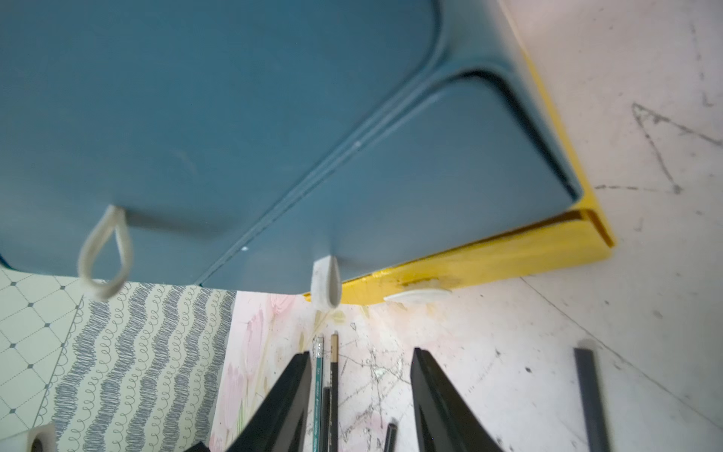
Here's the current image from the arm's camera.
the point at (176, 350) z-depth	21.3 inches.
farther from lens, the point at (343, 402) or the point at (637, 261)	The point at (343, 402).
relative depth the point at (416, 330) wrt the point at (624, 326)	3.4 inches.
